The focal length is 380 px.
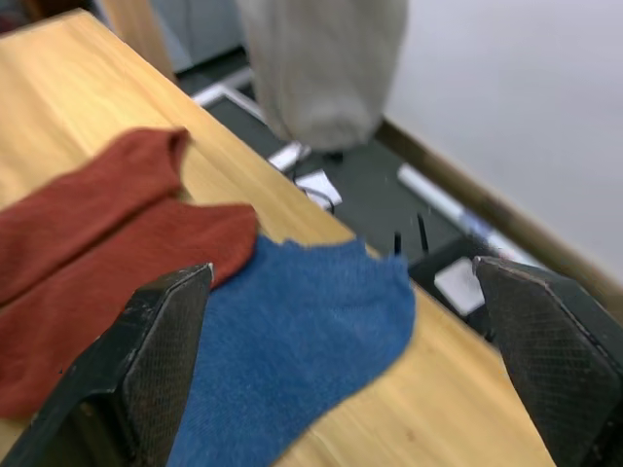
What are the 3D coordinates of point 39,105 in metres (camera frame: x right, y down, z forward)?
(-0.251, -0.117, 0.345)

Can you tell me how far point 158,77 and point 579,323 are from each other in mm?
395

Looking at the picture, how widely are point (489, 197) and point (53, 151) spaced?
94.9 cm

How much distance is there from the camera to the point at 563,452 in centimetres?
6.8

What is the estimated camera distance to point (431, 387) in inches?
7.59

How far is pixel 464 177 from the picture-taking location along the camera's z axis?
1001mm

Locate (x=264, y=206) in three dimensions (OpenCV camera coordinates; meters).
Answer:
(-0.033, -0.017, 0.267)

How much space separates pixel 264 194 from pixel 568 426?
0.230 metres

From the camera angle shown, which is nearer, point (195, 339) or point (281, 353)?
point (195, 339)

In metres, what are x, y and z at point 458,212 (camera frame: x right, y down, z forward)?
(0.395, -0.050, 1.010)

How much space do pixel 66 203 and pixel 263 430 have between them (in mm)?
207

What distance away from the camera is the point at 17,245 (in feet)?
0.788

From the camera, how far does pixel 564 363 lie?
6.8cm

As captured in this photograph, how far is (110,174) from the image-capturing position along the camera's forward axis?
28.0 centimetres

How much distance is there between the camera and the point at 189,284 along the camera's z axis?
8.7 centimetres

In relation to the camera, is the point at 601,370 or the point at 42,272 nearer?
the point at 601,370

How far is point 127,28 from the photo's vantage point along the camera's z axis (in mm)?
407

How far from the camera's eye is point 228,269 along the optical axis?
225 millimetres

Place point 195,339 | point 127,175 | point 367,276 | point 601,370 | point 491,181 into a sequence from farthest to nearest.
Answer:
point 491,181
point 127,175
point 367,276
point 195,339
point 601,370

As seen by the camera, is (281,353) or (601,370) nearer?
(601,370)

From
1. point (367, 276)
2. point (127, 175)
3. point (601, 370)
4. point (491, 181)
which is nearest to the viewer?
point (601, 370)

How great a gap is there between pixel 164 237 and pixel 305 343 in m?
0.117

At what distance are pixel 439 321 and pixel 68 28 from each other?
0.499 m
